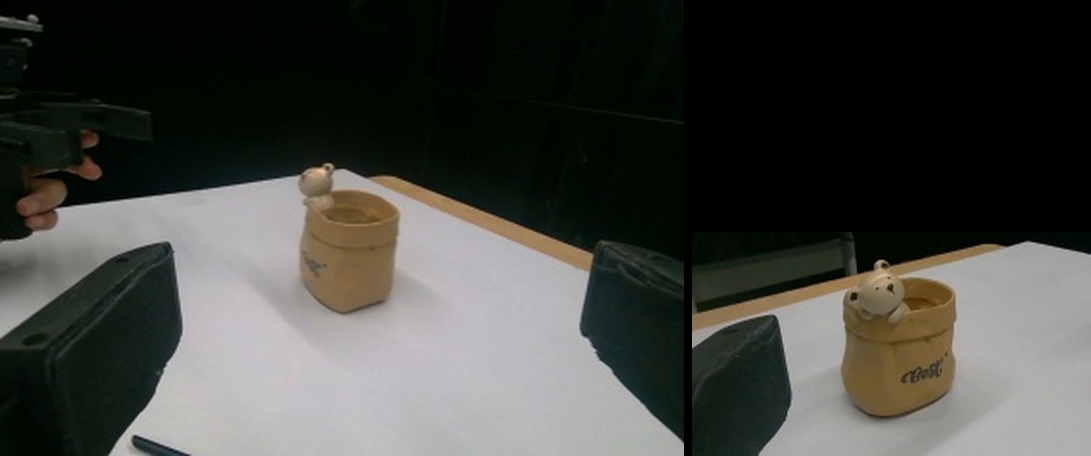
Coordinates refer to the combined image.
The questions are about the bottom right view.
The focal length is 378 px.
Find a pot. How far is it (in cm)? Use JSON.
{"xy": [899, 356], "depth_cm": 24.1}
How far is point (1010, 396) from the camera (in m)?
0.289
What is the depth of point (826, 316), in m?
0.420
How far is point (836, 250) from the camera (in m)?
1.944
